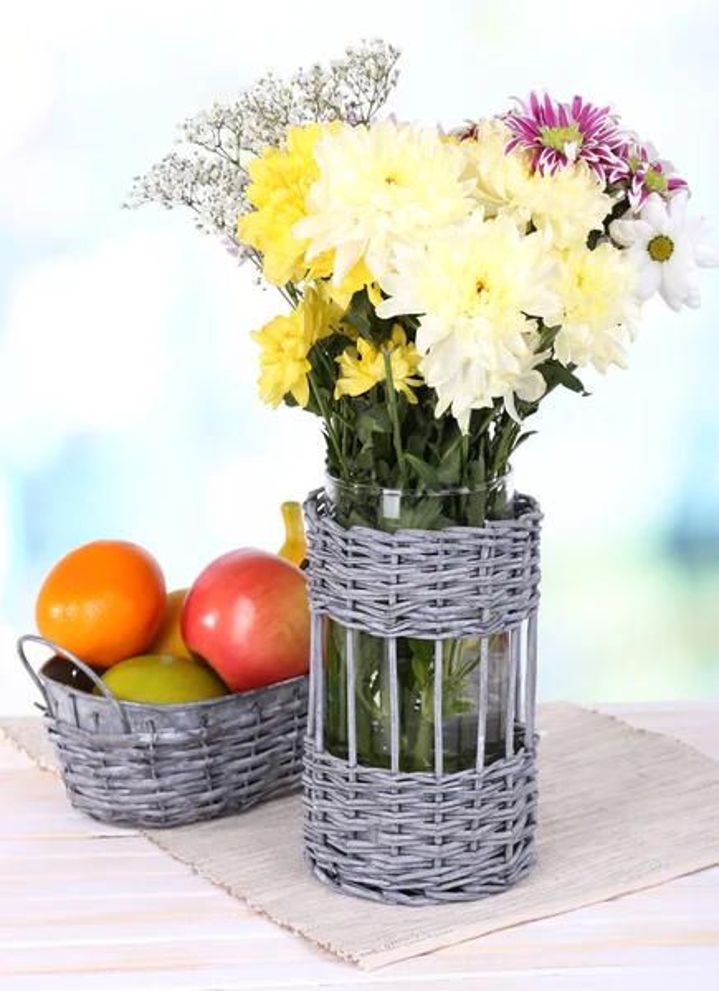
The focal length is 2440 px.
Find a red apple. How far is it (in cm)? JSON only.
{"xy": [250, 618], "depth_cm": 147.1}
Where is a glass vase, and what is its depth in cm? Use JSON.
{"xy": [415, 649], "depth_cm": 135.2}
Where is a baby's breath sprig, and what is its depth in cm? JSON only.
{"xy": [255, 131], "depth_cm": 136.4}
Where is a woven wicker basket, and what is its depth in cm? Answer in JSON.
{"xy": [167, 745], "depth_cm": 145.1}
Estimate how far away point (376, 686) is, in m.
1.366
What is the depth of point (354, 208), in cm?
124.8
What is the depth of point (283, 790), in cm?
152.5
